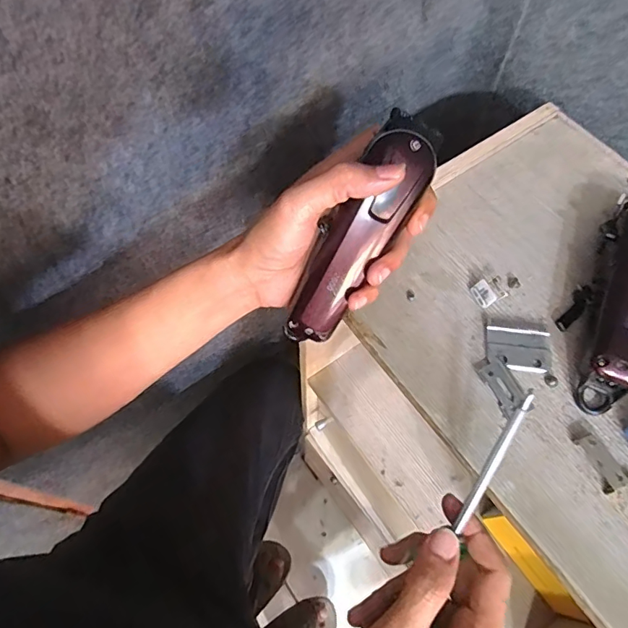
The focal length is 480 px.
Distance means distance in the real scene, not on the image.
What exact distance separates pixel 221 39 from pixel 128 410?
0.550 meters

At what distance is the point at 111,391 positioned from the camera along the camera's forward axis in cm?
37.2

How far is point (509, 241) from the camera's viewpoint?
0.402 meters

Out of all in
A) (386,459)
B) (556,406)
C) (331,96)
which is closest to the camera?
(556,406)

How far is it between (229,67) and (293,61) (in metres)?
0.065

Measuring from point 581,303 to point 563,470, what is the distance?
0.128m

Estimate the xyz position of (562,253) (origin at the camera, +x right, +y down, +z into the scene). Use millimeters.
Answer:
(203, -50, 395)

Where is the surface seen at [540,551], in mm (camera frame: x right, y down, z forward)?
(141, 148, 301)

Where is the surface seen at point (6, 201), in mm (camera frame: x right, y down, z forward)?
(-224, -81, 350)

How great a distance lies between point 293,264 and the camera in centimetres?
31.7

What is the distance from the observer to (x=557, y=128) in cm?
45.4

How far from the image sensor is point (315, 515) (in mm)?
1131

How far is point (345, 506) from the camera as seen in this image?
1.120 metres

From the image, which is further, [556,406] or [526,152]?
[526,152]

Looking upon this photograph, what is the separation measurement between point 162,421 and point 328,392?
0.340 meters

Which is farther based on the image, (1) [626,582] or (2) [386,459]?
(2) [386,459]

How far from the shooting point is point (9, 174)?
338 millimetres

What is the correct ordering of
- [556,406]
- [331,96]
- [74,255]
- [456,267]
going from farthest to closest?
[331,96] → [74,255] → [456,267] → [556,406]

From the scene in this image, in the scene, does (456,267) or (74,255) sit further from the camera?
(74,255)

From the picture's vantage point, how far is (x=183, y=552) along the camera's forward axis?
0.561m

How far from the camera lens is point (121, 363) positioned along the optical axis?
36.2cm

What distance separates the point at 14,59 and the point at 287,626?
3.204 ft

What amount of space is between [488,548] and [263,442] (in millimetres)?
439
